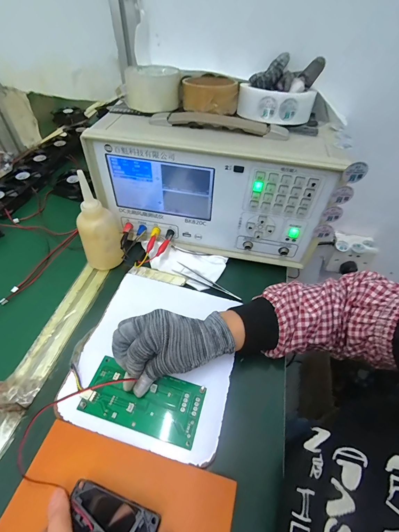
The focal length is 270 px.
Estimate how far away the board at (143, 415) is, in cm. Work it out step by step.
Edges: (89, 383), (199, 419)
Physical size across the view: about 13.4 cm
Size in pixels = sqrt((199 - 89)^2 + (419 - 383)^2) = 116 px
Distance from the camera = focal length * physical size / size in pixels = 270 * 13.4 / 116 = 31.2 cm
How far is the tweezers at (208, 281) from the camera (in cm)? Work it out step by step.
Edges: (177, 263), (241, 301)
Physical size across the view: about 12.1 cm
Size in pixels = sqrt((241 - 177)^2 + (301 - 263)^2) = 74 px
Distance from the camera = focal length * physical size / size in pixels = 270 * 12.1 / 74 = 44.1 cm
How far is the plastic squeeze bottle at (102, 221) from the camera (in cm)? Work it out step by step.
Edges: (80, 169), (111, 269)
Physical size across the view: about 16.1 cm
Size in pixels = sqrt((111 - 80)^2 + (269 - 169)^2) = 105 px
Distance from the camera = focal length * physical size / size in pixels = 270 * 16.1 / 105 = 41.4 cm
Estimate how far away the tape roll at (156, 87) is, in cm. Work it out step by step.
Edges: (124, 88), (179, 88)
Physical size across the view: about 8.3 cm
Size in pixels = 179 - 124 = 55 px
Distance from the camera = focal length * physical size / size in pixels = 270 * 8.3 / 55 = 40.7 cm
